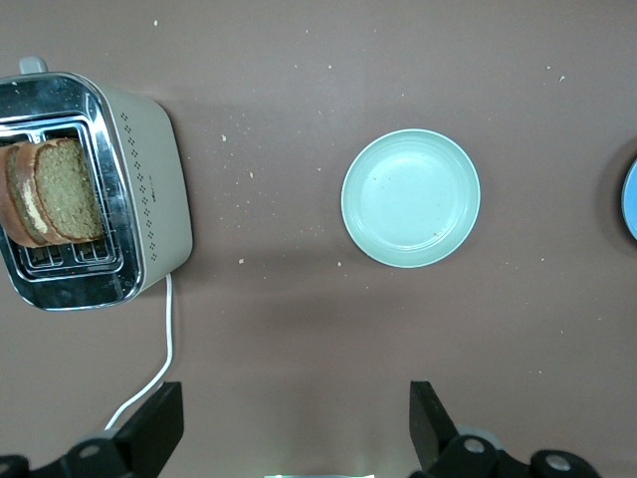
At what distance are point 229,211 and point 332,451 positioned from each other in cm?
44.9

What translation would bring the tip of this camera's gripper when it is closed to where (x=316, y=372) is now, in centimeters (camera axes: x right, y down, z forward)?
(0.1, 15.2, 47.2)

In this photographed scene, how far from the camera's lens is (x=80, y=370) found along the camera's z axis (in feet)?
2.114

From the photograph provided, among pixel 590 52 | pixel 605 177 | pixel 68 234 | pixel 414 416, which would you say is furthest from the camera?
pixel 605 177

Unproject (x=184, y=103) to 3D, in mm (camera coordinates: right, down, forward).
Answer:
(-196, -201, 549)

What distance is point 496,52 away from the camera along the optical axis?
0.528 m

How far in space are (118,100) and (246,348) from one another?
0.402 m

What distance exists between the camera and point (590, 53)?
1.727 ft

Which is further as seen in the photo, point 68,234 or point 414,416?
point 68,234

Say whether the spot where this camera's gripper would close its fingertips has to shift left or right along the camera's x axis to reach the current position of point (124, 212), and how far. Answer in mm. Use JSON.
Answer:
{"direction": "left", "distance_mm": 197}

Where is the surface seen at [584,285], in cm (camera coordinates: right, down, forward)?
(41.0, 6.5, 59.6)

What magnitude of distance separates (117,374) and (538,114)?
2.541 ft

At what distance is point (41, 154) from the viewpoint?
36.0cm

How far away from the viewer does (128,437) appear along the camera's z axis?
0.113 meters

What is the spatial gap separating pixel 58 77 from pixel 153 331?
396mm

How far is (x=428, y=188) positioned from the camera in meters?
0.564

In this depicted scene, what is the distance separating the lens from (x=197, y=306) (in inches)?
24.23

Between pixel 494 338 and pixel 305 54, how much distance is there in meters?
0.519

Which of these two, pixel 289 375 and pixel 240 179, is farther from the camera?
pixel 289 375

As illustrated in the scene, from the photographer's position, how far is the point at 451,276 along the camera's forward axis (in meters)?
0.597

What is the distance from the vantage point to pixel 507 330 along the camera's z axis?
614 millimetres

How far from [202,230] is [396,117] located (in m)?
0.333

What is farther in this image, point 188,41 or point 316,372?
point 316,372

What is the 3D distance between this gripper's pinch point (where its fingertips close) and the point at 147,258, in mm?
329

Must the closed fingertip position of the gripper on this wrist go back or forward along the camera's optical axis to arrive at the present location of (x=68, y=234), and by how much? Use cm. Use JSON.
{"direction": "forward", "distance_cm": 21.8}

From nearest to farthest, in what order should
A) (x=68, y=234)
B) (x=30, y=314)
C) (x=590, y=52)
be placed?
(x=68, y=234), (x=590, y=52), (x=30, y=314)

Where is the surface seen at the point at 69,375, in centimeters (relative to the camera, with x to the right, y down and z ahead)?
(-42.8, 22.4, 64.7)
